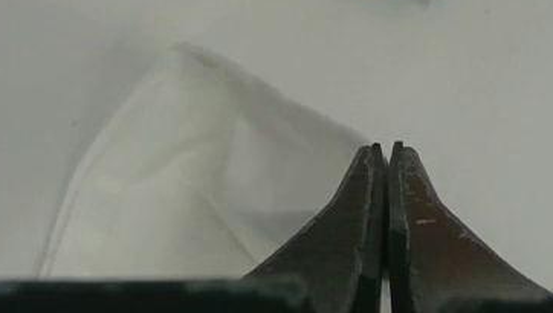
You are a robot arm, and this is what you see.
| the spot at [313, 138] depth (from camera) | 0.398 m |
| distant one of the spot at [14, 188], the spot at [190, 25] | the spot at [190, 25] |
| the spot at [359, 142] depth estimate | 0.403 m |
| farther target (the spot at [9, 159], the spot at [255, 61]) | the spot at [255, 61] |
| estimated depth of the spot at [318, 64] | 0.412 m |
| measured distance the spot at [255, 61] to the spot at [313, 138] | 0.056 m |
